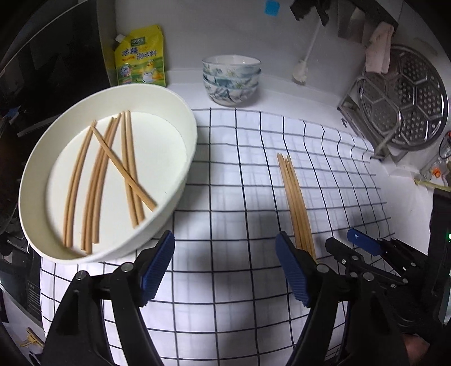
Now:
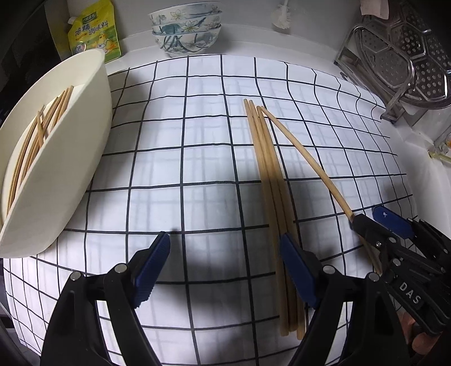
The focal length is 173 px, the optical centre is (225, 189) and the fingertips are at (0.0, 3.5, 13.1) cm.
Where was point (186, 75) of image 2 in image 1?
[235, 126]
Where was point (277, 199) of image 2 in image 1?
[299, 221]
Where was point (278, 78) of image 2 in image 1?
[297, 134]
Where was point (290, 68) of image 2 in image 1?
[307, 126]
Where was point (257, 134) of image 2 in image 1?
[287, 180]
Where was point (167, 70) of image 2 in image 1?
[220, 119]
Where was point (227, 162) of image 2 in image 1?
[271, 198]
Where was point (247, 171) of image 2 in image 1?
[282, 204]
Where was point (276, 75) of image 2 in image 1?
[296, 131]
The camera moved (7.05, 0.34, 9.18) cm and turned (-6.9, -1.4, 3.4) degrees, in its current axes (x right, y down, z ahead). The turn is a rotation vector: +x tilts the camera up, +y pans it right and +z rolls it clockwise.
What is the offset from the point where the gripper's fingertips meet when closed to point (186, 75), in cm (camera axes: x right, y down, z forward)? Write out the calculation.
In image 1: (235, 126)
Lens distortion: too large to triangulate
Estimated depth ≈ 19.3 cm
Right of the camera ≈ -5.2 cm
Down from the camera ≈ -15.5 cm
Offset = (right, down, depth) − fingertips = (-5.2, -15.5, 19.3) − (0.0, 3.5, 13.1) = (-5.2, -19.0, 6.2) cm
Between the fingers? no
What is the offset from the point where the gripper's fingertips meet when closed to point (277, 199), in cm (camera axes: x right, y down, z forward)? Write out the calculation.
In image 1: (299, 221)
Lens distortion: too large to triangulate
Estimated depth ≈ 14.1 cm
Right of the camera ≈ 4.4 cm
Down from the camera ≈ 0.8 cm
Offset = (right, down, depth) − fingertips = (4.4, 0.8, 14.1) − (0.0, 3.5, 13.1) = (4.4, -2.7, 1.0) cm
Between the fingers? no
